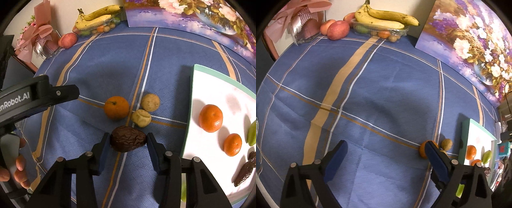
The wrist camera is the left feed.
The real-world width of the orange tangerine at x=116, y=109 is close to 3.6 cm.
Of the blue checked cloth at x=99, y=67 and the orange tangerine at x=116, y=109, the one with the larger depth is the blue checked cloth.
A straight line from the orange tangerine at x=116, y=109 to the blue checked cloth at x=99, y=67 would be 12.7 cm long.
